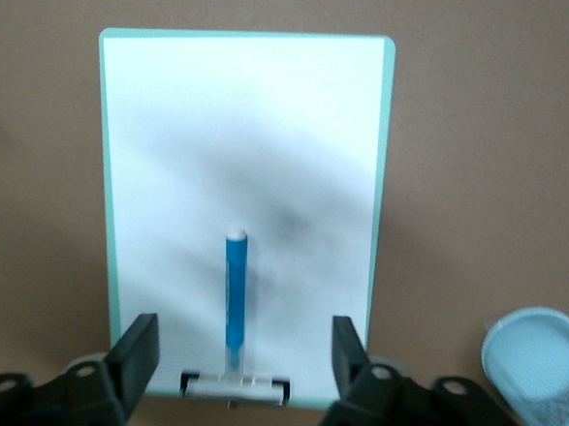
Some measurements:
Query: does the gripper need to shift right to line up with the marker at pixel x=235, y=289
(yes/no)
Result: No
Query: camera to the marker at pixel x=235, y=289 distance pls
Use a full sentence.
Result: The scene depth at the marker at pixel x=235, y=289 is 300 mm.
